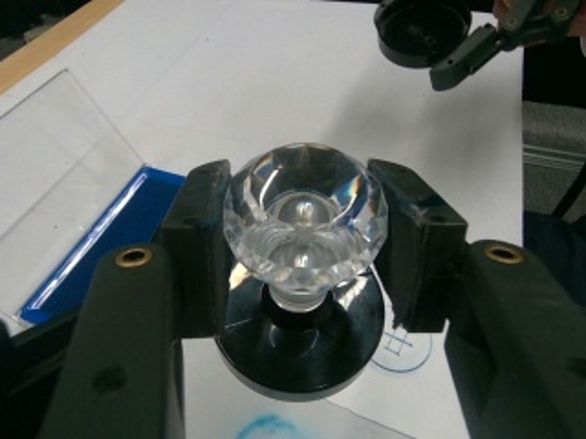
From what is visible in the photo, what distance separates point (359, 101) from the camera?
0.37m

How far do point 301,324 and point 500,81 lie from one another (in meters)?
0.37

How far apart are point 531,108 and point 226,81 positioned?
130.0 centimetres

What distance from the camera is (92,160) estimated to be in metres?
0.28

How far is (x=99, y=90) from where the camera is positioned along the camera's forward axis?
40.0 cm

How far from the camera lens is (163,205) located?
0.903 feet

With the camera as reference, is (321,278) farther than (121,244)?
No

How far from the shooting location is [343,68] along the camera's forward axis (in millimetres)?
404

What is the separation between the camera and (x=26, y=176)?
0.24 metres

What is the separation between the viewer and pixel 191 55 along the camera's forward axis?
1.424 feet

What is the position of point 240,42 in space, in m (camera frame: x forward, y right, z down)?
(0.446, -0.059, -0.199)

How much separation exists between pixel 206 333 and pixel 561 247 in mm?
335

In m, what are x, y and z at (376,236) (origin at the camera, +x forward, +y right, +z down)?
(0.086, 0.018, 0.004)

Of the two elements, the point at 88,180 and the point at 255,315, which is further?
the point at 88,180

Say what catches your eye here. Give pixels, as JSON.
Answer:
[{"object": "stamp", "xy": [304, 220]}]

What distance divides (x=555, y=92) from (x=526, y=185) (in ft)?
1.01

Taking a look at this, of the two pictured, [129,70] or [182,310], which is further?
[129,70]

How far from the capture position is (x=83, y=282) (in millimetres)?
238
